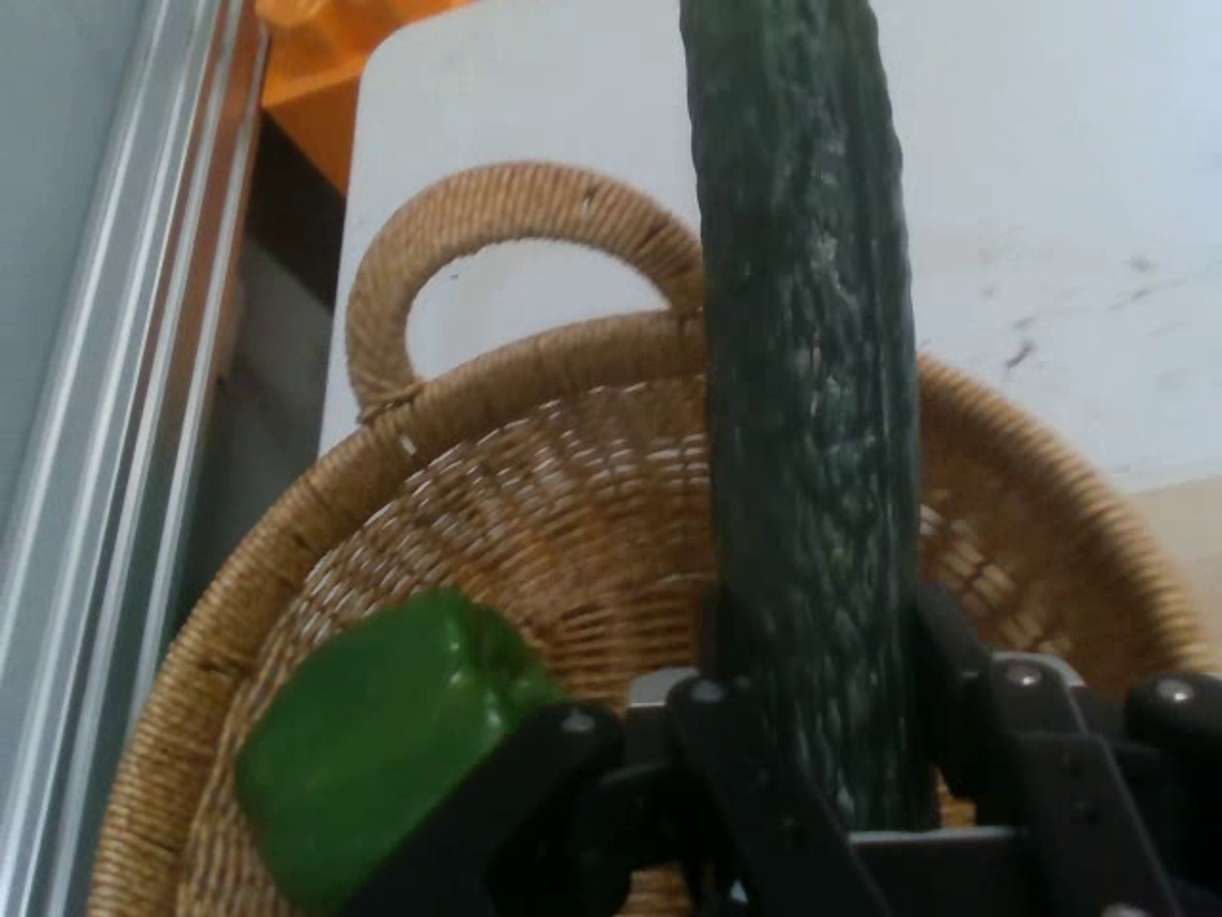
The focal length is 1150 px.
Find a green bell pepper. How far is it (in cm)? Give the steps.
Pixel: (401, 705)
Opposite edges: (258, 843), (498, 617)
Size in pixels = sqrt((498 - 258)^2 + (843 - 617)^2) = 330 px
Real size ≈ 7.9 cm
Depth = focal length * real size / size in pixels = 1150 * 7.9 / 330 = 27.5 cm
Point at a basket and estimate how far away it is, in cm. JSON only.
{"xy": [531, 478], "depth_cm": 32.7}
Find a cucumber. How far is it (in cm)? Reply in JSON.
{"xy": [795, 148], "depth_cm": 16.0}
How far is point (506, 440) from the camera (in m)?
0.322
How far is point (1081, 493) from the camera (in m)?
0.232
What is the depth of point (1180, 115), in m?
0.371
